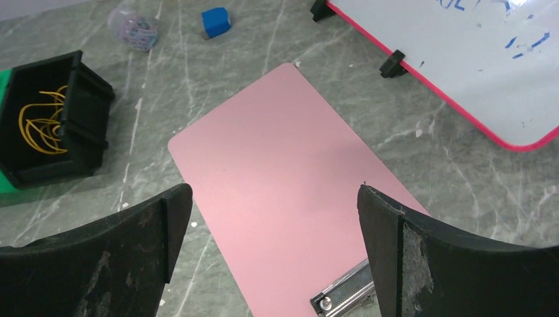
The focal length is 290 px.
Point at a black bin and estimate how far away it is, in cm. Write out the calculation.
Location: (31, 168)
Endpoints: (57, 57), (57, 181)
Apparent span = 181 - 57 = 124 px
Physical span ≈ 18.3 cm
Depth = focal length · physical span / apparent span = 290 · 18.3 / 124 = 42.8 cm
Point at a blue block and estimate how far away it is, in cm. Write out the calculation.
Location: (216, 21)
Endpoints: (204, 26), (228, 17)
Apparent span = √((228 - 204)² + (26 - 17)²) = 26 px
Physical span ≈ 4.2 cm
Depth = focal length · physical span / apparent span = 290 · 4.2 / 26 = 46.8 cm
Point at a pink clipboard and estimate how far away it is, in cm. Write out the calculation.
Location: (274, 161)
Endpoints: (206, 115), (346, 271)
Apparent span = √((346 - 206)² + (271 - 115)²) = 210 px
Physical span ≈ 27.8 cm
Depth = focal length · physical span / apparent span = 290 · 27.8 / 210 = 38.4 cm
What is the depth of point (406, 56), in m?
0.342
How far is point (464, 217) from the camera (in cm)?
30.1
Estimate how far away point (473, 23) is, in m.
0.282
